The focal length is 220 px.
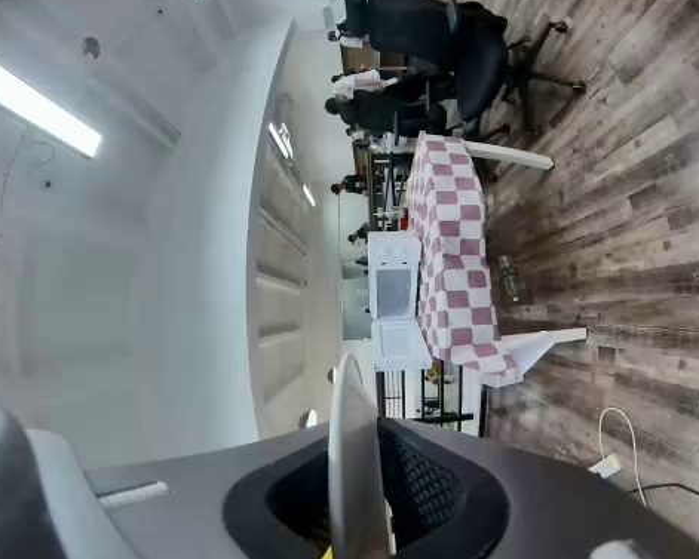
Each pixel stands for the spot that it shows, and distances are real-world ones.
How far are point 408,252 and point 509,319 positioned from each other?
3.347 ft

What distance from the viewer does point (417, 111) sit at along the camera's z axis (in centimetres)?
141.8

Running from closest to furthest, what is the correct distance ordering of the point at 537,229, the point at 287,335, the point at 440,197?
the point at 440,197, the point at 537,229, the point at 287,335

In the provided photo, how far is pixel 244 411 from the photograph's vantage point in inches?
72.31

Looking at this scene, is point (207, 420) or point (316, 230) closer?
point (207, 420)

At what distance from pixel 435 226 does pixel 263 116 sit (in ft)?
8.640

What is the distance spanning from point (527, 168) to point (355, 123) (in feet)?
4.766

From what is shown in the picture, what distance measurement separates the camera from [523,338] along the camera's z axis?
2.287 feet

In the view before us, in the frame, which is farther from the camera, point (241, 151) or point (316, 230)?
point (316, 230)

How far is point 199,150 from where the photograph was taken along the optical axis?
234.3 cm

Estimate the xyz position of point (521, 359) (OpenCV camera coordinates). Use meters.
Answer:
(0.635, 0.286, 0.654)

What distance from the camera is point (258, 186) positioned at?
229.0 cm

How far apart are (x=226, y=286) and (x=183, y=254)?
0.702m

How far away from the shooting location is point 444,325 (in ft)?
2.431

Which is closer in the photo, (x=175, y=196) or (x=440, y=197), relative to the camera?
(x=440, y=197)

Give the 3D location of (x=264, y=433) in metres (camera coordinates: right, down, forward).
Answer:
(-0.886, 1.516, 1.888)

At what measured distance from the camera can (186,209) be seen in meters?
2.228

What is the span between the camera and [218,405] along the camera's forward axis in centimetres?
187.3

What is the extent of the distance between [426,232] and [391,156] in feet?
4.876

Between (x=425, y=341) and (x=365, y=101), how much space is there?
1.757 metres

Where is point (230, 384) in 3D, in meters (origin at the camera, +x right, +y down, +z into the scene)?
(-1.156, 0.974, 1.889)

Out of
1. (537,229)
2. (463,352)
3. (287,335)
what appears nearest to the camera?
(463,352)

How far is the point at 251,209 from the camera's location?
2152 millimetres
